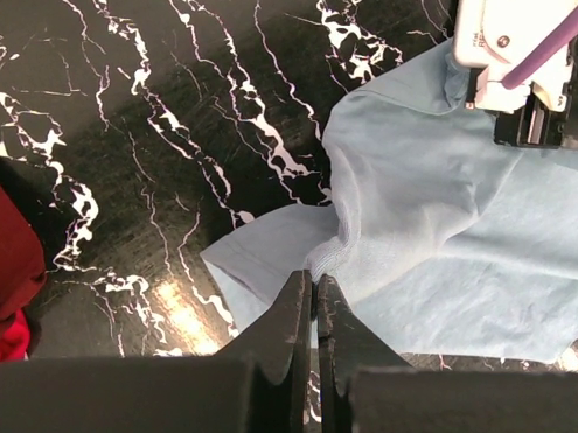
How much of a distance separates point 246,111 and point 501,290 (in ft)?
0.933

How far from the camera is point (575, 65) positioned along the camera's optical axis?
227mm

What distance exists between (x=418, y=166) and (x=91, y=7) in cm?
28.0

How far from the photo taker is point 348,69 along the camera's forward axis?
385 mm

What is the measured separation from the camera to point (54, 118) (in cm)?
35.1

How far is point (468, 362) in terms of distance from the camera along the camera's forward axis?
0.422 metres

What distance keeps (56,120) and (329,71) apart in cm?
21.5

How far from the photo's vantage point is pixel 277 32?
1.228 feet

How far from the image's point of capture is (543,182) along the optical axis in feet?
1.381

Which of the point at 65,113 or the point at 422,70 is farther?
the point at 422,70

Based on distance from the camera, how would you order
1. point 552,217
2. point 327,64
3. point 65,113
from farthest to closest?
point 552,217, point 327,64, point 65,113

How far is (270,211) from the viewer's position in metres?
0.379

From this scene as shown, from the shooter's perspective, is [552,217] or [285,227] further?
[552,217]

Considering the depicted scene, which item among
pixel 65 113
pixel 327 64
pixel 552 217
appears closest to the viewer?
pixel 65 113

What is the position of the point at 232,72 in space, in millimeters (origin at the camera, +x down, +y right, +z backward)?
(-115, -44, -370)

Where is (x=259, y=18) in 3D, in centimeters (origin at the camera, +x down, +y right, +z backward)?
(-16.0, -2.3, -37.1)

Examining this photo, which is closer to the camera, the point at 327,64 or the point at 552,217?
the point at 327,64

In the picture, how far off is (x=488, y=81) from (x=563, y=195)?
0.960 ft

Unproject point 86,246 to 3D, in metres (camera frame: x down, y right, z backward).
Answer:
(0.023, -0.154, -0.359)

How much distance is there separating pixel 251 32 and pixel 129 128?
124mm

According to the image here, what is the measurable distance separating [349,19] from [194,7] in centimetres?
12.7

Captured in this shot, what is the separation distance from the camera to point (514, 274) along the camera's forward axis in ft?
1.381

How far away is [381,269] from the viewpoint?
0.859 ft
